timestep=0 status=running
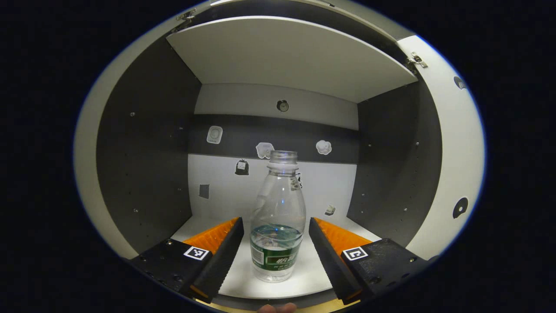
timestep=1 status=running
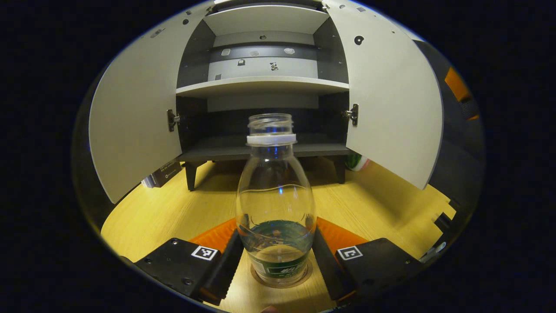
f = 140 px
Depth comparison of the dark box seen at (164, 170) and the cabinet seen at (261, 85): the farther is the dark box.
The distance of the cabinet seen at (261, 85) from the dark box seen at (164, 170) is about 17.7 inches.
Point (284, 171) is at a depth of 3.5 inches.
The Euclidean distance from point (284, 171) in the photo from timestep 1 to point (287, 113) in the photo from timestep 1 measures 19.1 inches.
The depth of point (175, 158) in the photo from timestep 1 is 10.6 inches.
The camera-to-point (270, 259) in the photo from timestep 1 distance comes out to 3.3 inches.
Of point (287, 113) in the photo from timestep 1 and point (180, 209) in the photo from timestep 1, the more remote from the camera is point (287, 113) in the photo from timestep 1.
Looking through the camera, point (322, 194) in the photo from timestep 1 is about 13.4 inches away.
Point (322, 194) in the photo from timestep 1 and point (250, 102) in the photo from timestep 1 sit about 17.8 inches from each other.
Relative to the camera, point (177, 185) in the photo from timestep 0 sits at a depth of 10.0 inches.
